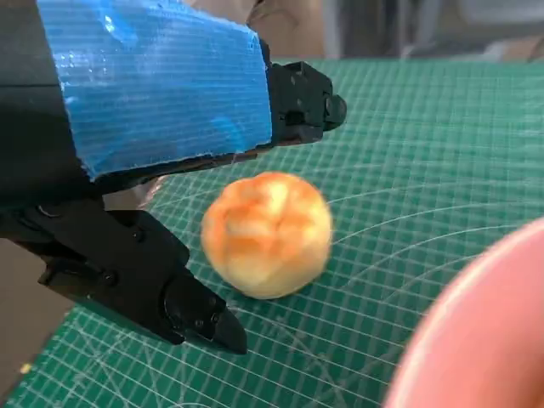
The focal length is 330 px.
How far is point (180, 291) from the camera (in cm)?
9.2
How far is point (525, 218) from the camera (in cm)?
19.5
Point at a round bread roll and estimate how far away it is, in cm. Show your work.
Pixel: (267, 229)
Endpoints: (206, 254), (330, 217)
Apparent span = √((330 - 206)² + (254 - 217)²) = 129 px
Real span ≈ 7.6 cm
Depth = focal length · real span / apparent span = 330 · 7.6 / 129 = 19.4 cm
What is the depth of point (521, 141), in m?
0.227
